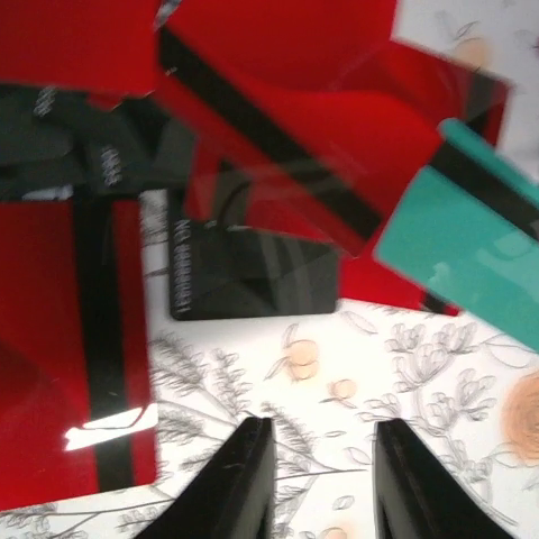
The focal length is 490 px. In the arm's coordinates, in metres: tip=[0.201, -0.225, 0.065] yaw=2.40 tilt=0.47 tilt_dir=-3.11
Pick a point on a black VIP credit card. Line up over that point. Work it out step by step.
Black VIP credit card: pixel (247, 274)
Where the gripper would land: (260, 357)
Offset right in the image: about -0.003 m
Offset up in the image: about 0.027 m
Image right, in the arm's axes = (cos(yaw), sin(yaw)) = (cos(2.40), sin(2.40)) = (-0.737, 0.675)
Image up, in the arm's axes = (-sin(yaw), cos(yaw)) = (-0.675, -0.737)
Move = offset right * image right + offset up * image up = -0.003 * (-0.737, 0.675) + 0.027 * (-0.675, -0.737) = (-0.016, -0.022) m
Goal = tip + move = (0.201, -0.225) + (-0.016, -0.022) = (0.185, -0.247) m
Length of the move = sqrt((-0.016)^2 + (-0.022)^2) = 0.027 m
Lined up before moving (within 0.02 m)? 0.027 >= 0.02, so no
